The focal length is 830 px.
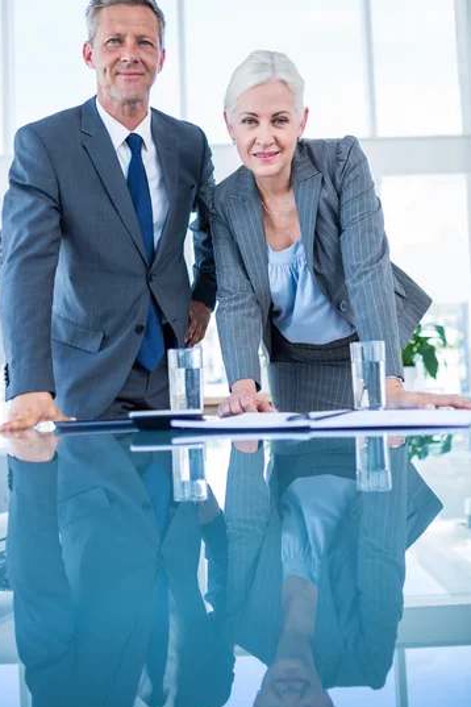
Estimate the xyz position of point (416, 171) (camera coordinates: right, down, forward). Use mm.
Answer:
(1500, -1506, 6938)

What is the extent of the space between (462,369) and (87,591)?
702cm

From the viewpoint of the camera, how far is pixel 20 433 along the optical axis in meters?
1.45

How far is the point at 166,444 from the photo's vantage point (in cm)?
108

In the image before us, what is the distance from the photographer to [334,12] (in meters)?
7.04

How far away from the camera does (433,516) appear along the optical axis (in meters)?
0.51

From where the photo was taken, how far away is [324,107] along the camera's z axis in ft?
23.0

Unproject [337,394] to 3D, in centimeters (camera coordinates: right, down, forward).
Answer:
(25, 10, 202)

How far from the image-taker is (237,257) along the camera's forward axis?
1.87 m

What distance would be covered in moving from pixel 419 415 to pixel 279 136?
0.76 meters

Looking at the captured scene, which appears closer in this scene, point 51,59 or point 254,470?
point 254,470

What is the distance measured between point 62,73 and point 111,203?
18.4ft

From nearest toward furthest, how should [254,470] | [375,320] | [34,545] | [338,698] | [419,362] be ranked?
[338,698] → [34,545] → [254,470] → [375,320] → [419,362]

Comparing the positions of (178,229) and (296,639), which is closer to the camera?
(296,639)

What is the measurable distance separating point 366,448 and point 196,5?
6.89 metres

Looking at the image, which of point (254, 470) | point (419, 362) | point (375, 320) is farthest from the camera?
point (419, 362)

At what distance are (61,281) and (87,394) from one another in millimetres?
282

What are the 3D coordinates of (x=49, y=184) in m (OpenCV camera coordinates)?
(-0.41, -0.37, 1.82)

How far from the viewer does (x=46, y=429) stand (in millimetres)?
1544

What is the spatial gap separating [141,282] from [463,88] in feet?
19.9

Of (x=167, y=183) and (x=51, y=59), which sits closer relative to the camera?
(x=167, y=183)

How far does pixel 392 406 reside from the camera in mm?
1578

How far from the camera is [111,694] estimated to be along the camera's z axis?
0.24 m
